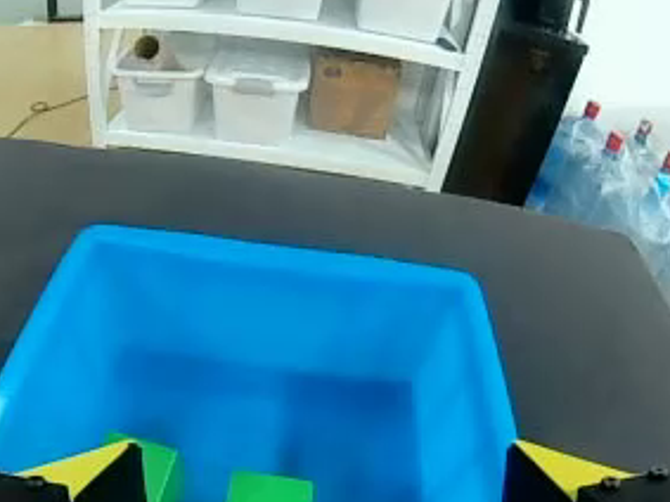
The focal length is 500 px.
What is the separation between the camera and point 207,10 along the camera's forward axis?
125.4 centimetres

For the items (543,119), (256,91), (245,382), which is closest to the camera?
(245,382)

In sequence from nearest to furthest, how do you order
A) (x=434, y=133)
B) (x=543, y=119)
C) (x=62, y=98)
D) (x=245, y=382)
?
(x=245, y=382) < (x=543, y=119) < (x=434, y=133) < (x=62, y=98)

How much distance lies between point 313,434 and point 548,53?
4.863 feet

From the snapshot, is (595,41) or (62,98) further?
(62,98)

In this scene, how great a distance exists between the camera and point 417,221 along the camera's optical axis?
1.176 ft

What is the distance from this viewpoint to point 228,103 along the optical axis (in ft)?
4.64

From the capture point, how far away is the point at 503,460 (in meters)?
0.14

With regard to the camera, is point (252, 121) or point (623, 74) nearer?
point (252, 121)

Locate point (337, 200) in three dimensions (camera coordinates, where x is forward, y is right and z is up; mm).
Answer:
(362, 2, 37)

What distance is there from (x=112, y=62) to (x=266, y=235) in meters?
1.40

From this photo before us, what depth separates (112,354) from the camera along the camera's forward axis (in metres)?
0.22

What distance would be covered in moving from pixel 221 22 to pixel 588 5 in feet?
3.76

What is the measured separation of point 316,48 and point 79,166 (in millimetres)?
1341

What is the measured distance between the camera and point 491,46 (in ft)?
4.43

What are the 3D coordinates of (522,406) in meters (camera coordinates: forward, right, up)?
(0.245, 0.100, -0.082)

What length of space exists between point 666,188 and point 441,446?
1.40 metres

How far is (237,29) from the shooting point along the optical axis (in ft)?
4.14

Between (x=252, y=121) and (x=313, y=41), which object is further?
(x=252, y=121)

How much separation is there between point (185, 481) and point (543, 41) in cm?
151.9

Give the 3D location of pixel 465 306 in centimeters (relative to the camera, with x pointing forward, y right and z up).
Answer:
(19.7, 5.3, -2.2)

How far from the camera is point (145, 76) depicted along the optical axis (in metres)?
1.32

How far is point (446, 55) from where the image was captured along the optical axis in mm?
1286
